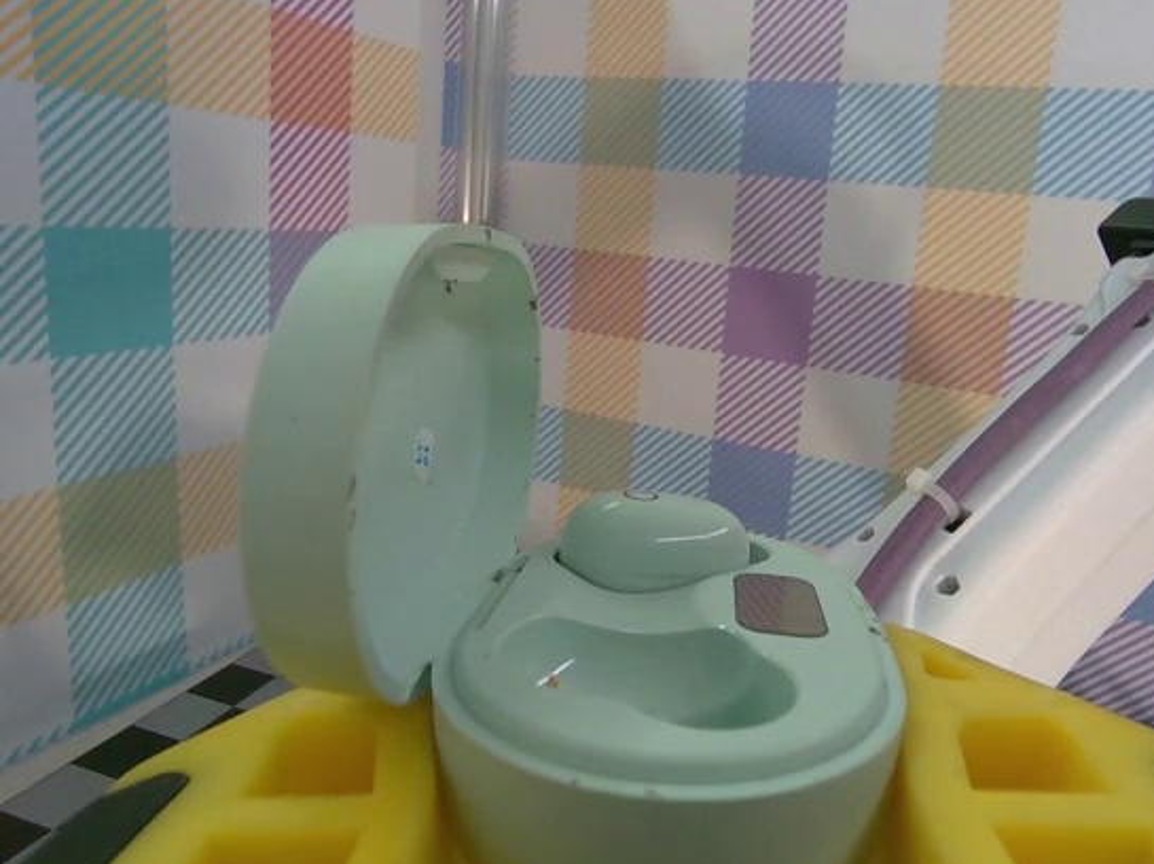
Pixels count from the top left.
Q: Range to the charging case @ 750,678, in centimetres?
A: 6.9 cm.
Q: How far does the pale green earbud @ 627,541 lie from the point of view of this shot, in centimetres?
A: 8.4 cm.
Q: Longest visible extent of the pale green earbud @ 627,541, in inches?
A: 0.8 in.
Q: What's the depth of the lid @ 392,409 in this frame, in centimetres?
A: 7.2 cm.
